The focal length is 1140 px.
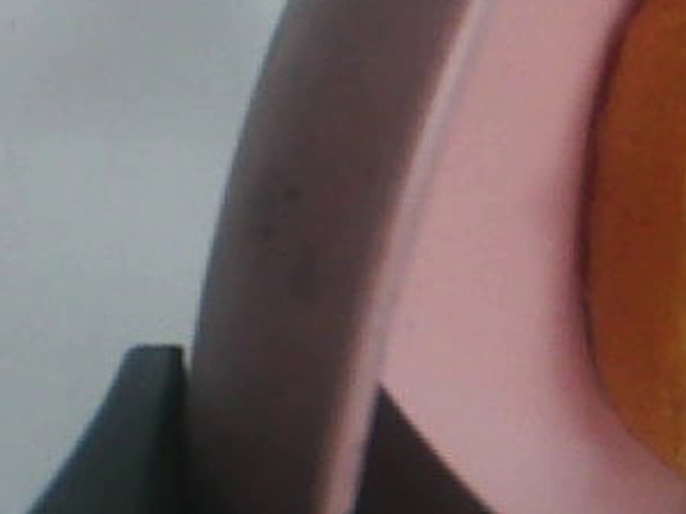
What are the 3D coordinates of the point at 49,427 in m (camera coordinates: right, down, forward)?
(-0.088, 0.051, 0.345)

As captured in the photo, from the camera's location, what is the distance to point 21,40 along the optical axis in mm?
287

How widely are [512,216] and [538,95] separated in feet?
0.05

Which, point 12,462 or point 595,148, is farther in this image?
point 12,462

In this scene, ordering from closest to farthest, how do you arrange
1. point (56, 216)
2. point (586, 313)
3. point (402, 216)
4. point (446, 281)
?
point (402, 216) → point (446, 281) → point (586, 313) → point (56, 216)

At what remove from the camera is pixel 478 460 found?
0.14 metres

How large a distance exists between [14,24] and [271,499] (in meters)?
0.23

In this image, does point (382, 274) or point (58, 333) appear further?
point (58, 333)

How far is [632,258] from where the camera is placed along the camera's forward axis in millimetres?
149

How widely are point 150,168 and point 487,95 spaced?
0.720ft

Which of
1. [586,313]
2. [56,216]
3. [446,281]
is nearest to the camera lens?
[446,281]

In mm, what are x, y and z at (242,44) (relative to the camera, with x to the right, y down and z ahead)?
(-31, -66, 351)

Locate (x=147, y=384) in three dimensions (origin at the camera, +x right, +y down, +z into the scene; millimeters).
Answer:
(-18, 12, 105)

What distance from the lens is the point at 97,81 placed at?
0.31 m

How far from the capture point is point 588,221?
154mm

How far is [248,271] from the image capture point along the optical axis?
8.5cm

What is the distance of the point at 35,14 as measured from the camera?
288 millimetres

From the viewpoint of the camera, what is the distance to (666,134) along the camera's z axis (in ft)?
0.47

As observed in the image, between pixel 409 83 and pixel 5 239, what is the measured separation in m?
0.25

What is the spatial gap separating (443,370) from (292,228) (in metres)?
0.06

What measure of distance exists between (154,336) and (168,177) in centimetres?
5.3

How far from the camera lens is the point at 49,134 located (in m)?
0.30

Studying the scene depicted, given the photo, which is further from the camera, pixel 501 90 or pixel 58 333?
pixel 58 333
